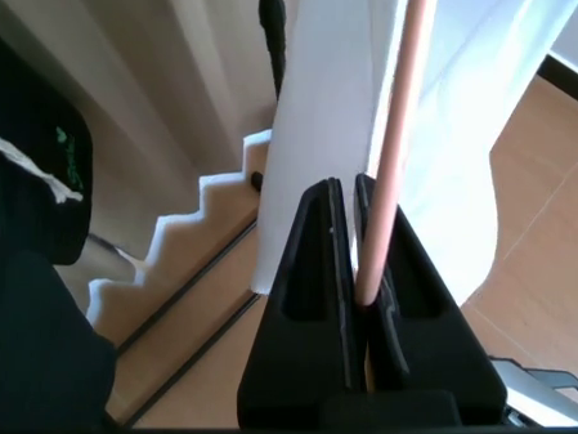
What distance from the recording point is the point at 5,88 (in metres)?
0.510

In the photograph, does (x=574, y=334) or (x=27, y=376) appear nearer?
(x=27, y=376)

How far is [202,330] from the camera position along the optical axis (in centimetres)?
120.8

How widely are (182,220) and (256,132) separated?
36.9 centimetres

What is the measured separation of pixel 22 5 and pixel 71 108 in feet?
0.565

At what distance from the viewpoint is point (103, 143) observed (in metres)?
0.823

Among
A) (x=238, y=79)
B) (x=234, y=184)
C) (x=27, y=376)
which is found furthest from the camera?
(x=234, y=184)

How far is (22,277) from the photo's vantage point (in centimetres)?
40.4

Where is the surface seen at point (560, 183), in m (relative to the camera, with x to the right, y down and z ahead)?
(0.862, -0.107, 1.259)

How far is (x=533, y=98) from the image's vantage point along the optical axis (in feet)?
4.509

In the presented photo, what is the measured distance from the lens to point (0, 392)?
35.1cm

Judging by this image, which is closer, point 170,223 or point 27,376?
point 27,376

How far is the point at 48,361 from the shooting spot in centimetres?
42.5

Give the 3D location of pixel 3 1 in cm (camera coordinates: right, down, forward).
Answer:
(-35.1, -26.5, 53.0)

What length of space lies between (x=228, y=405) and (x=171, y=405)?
15.5 cm

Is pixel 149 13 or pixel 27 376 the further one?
pixel 149 13

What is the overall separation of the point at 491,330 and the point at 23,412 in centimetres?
110.5

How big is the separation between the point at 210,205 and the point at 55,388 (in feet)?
3.056

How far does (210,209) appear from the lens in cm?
133.2

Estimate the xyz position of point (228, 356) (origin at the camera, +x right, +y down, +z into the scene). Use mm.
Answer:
(-164, 385, 1175)

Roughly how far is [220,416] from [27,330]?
2.765 ft

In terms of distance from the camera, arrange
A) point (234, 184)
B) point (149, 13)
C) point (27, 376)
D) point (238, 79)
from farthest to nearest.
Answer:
point (234, 184) > point (238, 79) > point (149, 13) > point (27, 376)

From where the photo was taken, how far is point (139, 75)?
82.8cm
